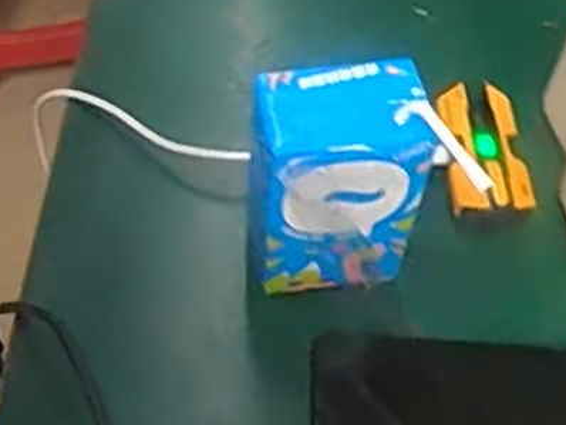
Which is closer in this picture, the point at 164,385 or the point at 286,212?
the point at 286,212

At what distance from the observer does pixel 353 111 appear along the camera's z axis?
35.6 centimetres

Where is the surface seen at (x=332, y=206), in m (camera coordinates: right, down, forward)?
(0.020, -0.002, 0.378)

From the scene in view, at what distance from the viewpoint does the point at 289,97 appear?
0.36 metres

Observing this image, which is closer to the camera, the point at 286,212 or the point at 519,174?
the point at 286,212

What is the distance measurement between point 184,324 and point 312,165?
0.12 metres

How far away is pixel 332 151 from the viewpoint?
0.35m

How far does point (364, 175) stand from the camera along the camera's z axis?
0.36 m

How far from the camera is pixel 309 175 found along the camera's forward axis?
13.99 inches

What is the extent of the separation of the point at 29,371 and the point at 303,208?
0.14 meters

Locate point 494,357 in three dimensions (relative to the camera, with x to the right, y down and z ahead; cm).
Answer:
(9.0, 6.2, 40.5)

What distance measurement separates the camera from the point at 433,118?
349 millimetres

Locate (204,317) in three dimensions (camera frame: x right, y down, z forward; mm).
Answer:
(-37, 49, 433)

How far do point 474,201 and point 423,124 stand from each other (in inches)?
4.13

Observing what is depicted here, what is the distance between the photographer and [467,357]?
0.41 metres

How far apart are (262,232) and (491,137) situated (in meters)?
0.15

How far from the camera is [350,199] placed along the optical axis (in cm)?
37.6

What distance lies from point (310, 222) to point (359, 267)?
0.05 meters

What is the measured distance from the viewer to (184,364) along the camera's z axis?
0.43 m
